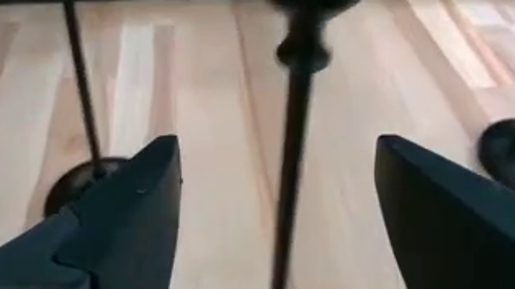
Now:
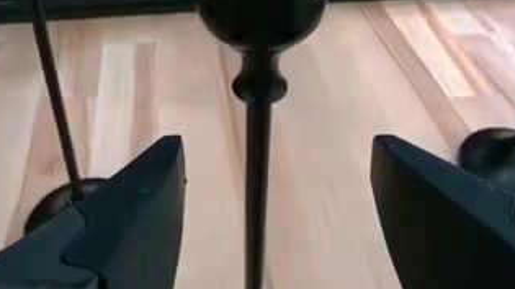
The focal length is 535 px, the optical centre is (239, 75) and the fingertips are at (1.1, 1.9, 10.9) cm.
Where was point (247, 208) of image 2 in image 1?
[279, 184]
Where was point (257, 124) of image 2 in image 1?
[298, 95]
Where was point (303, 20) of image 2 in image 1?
out of view
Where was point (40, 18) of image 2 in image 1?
out of view
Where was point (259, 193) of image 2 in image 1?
[294, 166]
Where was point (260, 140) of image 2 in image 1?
[299, 112]
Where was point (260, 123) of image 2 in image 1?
[301, 93]
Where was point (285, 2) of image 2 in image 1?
out of view
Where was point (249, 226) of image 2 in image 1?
[279, 202]
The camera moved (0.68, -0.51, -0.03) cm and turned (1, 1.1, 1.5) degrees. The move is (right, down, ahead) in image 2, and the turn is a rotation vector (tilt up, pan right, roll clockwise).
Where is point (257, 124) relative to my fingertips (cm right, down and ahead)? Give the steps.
Same point in image 1: (298, 95)
Lens distortion: small
Corrected for the turn = (298, 95) rotated by (-1, -1.1, -1.5) degrees = (288, 103)
Disparity in x = 288 − 257 = 31 px
Pixels from centre = 288 − 239 = 49 px
Depth = (focal length × move right − pixels from centre × move ahead) / disparity = (535 × 0.68 − 49 × (-0.03)) / 31 = (363.8 − (-1.47)) / 31 = 365.27 / 31 = 11.8 cm
Right of the camera = (x − centre x) × depth / focal length = (257 − 239) × 11.8 / 535 = 0.4 cm
Down from the camera = (y − centre y) × depth / focal length = (124 − 75) × 11.8 / 535 = 1.1 cm
Offset = (right, down, depth) − fingertips = (0.4, 1.1, 11.8) − (1.1, 1.9, 10.9) = (-0.7, -0.8, 0.9) cm
Between the fingers? maybe
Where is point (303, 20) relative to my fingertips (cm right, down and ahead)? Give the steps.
Same point in image 1: out of view, so can't triangulate
Depth ≈ 9.5 cm
Right of the camera = (x − centre x) × depth / focal length = (303 − 239) × 9.5 / 535 = 1.1 cm
Down from the camera = (y − centre y) × depth / focal length = (20 − 75) × 9.5 / 535 = -1.0 cm
Offset = (right, down, depth) − fingertips = (1.1, -1.0, 9.5) − (1.1, 1.9, 10.9) = (0.0, -2.9, -1.4) cm
Between the fingers? no
